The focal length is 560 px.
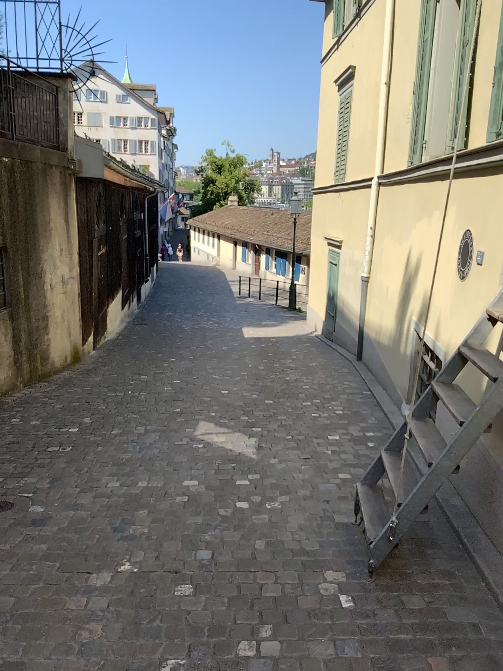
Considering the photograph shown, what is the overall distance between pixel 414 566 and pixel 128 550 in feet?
4.68

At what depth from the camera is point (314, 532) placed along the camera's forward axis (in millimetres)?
3076

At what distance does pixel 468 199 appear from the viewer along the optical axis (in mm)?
3859

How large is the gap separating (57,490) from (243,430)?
1775 mm

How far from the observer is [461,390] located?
3264 mm

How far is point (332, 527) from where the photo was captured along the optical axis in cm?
313

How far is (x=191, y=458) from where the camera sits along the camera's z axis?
423 centimetres

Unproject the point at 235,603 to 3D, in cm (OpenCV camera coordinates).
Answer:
(-7, 117, 242)

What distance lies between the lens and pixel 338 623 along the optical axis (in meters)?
2.28

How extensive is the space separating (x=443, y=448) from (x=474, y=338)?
64cm

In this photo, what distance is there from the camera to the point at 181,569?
2691mm

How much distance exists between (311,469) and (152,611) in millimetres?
1875

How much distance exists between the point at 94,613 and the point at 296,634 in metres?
0.84

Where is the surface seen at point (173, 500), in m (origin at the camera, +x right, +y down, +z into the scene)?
(-0.50, 1.04, 3.48)

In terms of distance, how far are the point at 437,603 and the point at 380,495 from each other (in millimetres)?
736

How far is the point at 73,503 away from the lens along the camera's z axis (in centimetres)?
343

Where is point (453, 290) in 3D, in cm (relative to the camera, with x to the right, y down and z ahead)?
(140, -30, 389)

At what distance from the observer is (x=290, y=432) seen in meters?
4.87
